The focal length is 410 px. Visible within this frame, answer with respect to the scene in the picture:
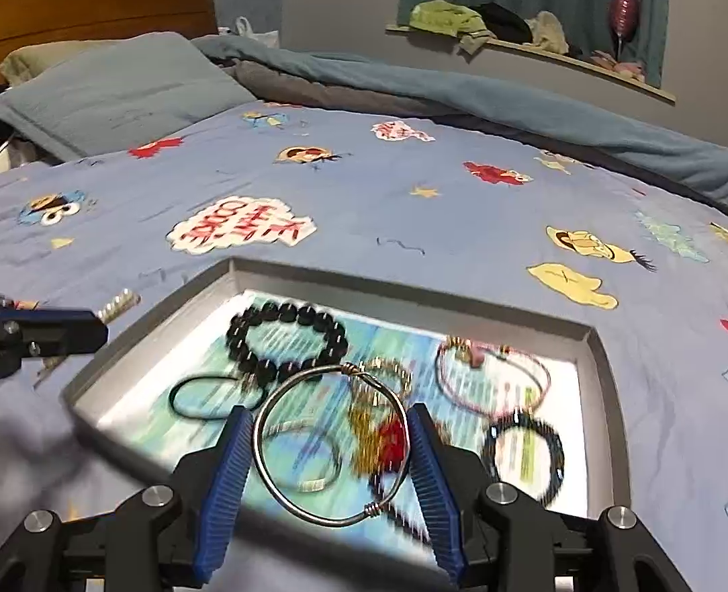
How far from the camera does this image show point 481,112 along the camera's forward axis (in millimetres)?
1019

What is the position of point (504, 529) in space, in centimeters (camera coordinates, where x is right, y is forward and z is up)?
(2.8, 6.7, -4.4)

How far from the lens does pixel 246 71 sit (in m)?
1.157

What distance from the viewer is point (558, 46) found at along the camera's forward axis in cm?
179.2

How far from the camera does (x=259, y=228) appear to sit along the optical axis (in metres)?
0.444

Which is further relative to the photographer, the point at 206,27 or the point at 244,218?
the point at 206,27

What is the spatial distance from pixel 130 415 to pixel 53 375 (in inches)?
3.19

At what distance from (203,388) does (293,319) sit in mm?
92

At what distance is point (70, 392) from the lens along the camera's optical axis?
0.186 metres

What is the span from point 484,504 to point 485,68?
2.322m

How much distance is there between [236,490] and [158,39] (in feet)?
4.456

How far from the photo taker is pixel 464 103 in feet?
3.359

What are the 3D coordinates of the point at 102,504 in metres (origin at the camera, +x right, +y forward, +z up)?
(-0.131, 0.159, -0.105)

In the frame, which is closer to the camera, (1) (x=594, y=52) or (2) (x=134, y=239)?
(2) (x=134, y=239)

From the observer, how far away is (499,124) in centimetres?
101.6

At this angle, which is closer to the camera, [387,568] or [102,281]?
[387,568]

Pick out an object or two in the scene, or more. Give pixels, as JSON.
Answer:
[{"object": "silver bangle", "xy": [331, 447]}]

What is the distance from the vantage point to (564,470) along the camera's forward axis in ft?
0.649
